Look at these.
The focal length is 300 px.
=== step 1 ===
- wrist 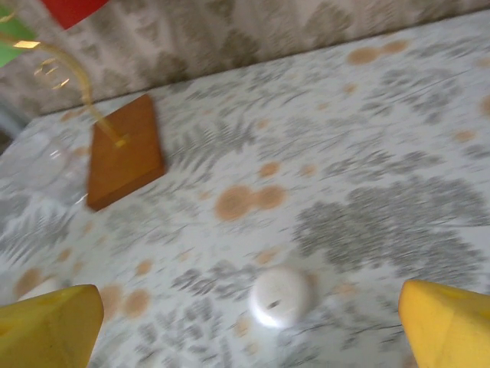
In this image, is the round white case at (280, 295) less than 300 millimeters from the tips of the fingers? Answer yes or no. Yes
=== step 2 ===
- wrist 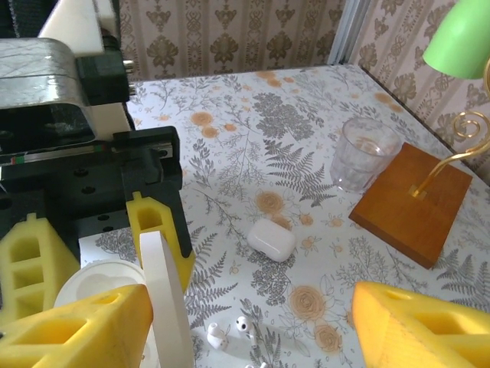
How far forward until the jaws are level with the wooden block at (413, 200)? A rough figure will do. About 320 millimeters.
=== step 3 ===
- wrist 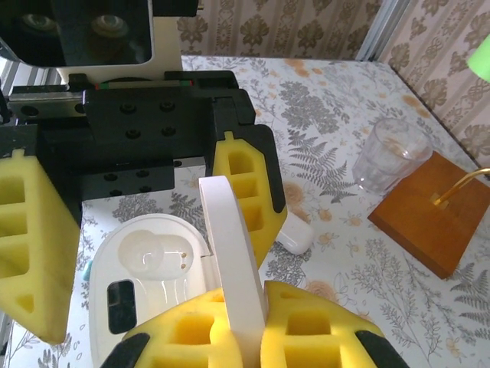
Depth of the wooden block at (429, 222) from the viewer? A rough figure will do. Roughly 417 millimeters.
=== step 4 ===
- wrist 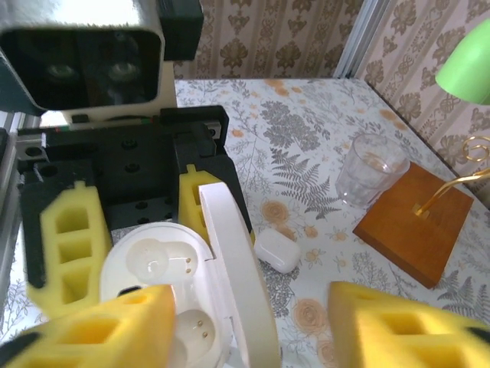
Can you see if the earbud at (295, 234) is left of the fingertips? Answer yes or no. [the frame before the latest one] No
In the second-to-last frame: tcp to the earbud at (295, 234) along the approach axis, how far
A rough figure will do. 235 millimeters ahead.
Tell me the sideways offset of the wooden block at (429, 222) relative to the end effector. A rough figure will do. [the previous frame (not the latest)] 257 millimeters to the right, roughly.
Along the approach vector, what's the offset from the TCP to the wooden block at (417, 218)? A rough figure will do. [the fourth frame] The wooden block at (417, 218) is 311 millimeters ahead.
